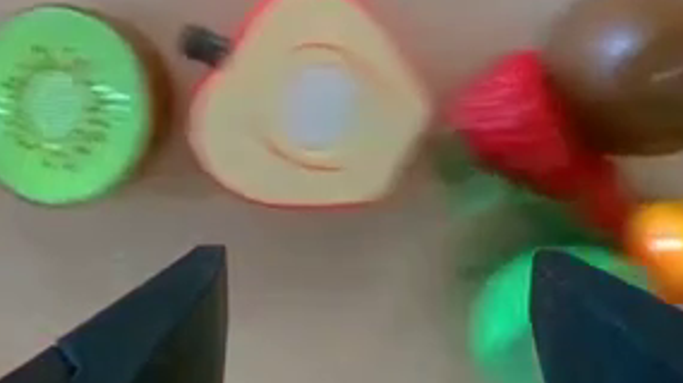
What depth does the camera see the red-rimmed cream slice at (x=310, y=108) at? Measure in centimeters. Maybe 19.0 cm.
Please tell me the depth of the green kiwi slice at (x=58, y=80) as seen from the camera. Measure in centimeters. Close to 18.2 cm.
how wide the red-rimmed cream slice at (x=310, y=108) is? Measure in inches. Looks like 2.1 in.
